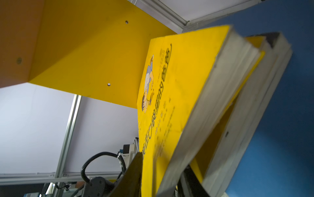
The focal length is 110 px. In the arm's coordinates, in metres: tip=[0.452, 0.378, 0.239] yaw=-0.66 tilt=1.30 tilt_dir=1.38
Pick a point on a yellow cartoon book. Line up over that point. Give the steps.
Yellow cartoon book: pixel (178, 85)
Spot straight below the gripper: (157, 158)
Error right in the picture ≈ 0.047 m
Error up in the picture ≈ 0.037 m
Picture right, in the arm's axes = (cos(yaw), sin(yaw)) = (cos(-0.66), sin(-0.66)) = (0.790, -0.613)
Picture up, in the arm's axes = (-sin(yaw), cos(yaw)) = (0.613, 0.790)
Move = error right * picture right + error up * picture up = 0.047 * (0.790, -0.613) + 0.037 * (0.613, 0.790) = (0.060, 0.000) m
Goal = tip + move = (0.452, 0.378) + (0.060, 0.000) = (0.512, 0.378) m
Distance to move = sqrt(0.060^2 + 0.000^2) = 0.060 m
Lined up before moving (within 0.02 m)? 0.060 >= 0.02, so no
